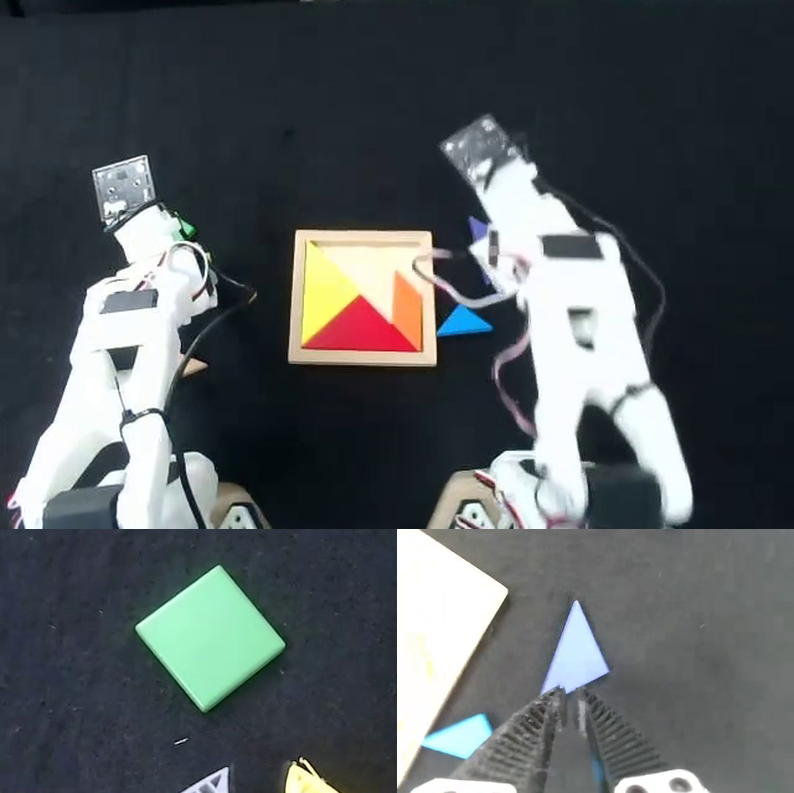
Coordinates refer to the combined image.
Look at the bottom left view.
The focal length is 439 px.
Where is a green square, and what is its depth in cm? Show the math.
Pixel: (212, 635)
Edge pixels: (176, 595), (246, 680)
Size in the image = sqrt((246 - 176)**2 + (680 - 595)**2) = 110 px
Actual size ~ 3.5 cm
Depth = focal length * actual size / size in the image = 439 * 3.5 / 110 = 14.0 cm
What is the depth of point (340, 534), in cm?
15.7
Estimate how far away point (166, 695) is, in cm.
14.6
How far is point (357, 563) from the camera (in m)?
0.156
